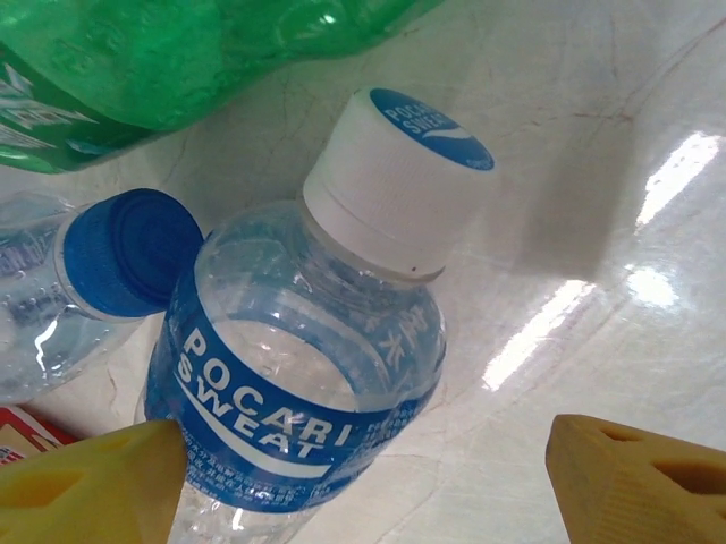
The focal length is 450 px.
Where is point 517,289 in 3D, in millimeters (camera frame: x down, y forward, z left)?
(4, 120, -43)

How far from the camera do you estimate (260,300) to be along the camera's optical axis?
81 mm

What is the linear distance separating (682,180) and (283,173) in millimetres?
96

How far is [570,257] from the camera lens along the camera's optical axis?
0.368 feet

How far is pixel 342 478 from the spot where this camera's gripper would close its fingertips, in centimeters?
1.0

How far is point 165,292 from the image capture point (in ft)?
0.372

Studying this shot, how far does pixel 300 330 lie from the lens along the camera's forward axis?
80 mm

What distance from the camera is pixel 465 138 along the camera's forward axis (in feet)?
0.268

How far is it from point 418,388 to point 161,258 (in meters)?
0.073

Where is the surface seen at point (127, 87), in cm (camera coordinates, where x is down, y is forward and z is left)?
(-3.1, 7.3, 3.8)

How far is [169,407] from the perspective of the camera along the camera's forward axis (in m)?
0.090

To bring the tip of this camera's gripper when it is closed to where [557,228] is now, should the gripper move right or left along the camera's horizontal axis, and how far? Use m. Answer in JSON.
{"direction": "right", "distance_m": 0.048}

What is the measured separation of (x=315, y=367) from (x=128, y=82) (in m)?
0.057

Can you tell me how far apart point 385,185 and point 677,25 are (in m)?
0.066

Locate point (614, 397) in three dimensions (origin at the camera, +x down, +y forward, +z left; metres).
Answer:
(0.036, 0.128, -0.074)

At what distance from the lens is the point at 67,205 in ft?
0.504

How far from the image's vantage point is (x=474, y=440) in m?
0.152

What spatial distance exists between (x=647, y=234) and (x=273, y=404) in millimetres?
92

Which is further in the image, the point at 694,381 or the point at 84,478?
the point at 694,381

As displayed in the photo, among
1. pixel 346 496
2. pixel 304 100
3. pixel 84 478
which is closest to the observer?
pixel 84 478

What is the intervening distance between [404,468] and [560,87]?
0.458 feet

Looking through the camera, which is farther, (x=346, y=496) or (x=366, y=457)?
(x=346, y=496)

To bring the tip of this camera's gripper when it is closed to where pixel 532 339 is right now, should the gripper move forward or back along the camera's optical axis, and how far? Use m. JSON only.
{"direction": "forward", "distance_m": 0.034}

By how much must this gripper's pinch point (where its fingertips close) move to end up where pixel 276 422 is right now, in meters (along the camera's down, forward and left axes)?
(-0.008, -0.012, 0.016)

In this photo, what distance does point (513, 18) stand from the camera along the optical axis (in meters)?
0.091

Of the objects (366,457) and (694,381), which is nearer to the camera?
(366,457)

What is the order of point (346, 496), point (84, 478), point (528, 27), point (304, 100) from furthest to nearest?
point (346, 496) > point (304, 100) > point (528, 27) > point (84, 478)
